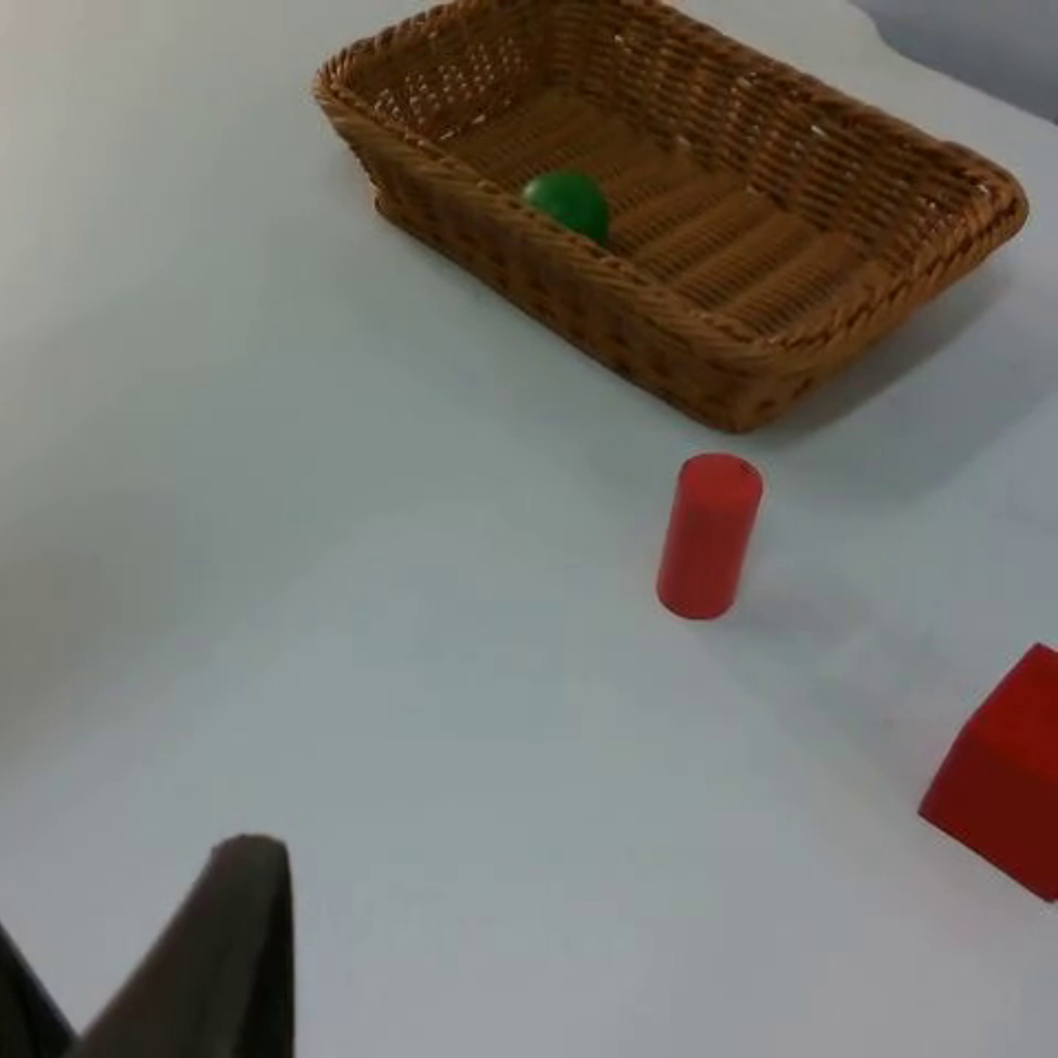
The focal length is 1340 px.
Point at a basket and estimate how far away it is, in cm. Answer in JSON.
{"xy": [785, 219], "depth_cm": 66.1}
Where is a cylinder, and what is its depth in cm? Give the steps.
Pixel: (717, 486)
Edge pixels: (668, 527), (745, 544)
Size in the image = sqrt((745 - 668)^2 + (544 - 527)^2) = 79 px
True size: about 2.7 cm
Depth = focal length * true size / size in the image = 1340 * 2.7 / 79 = 45.8 cm
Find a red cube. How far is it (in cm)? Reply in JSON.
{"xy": [992, 799], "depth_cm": 41.5}
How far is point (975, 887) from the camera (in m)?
0.43
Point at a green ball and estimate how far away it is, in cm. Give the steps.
Pixel: (560, 192)
Edge pixels: (531, 178), (606, 216)
Size in the image = sqrt((606 - 531)^2 + (216 - 178)^2) = 84 px
True size: about 3.8 cm
Depth = focal length * true size / size in the image = 1340 * 3.8 / 84 = 60.6 cm
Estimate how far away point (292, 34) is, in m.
0.81
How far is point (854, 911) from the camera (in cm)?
42.1
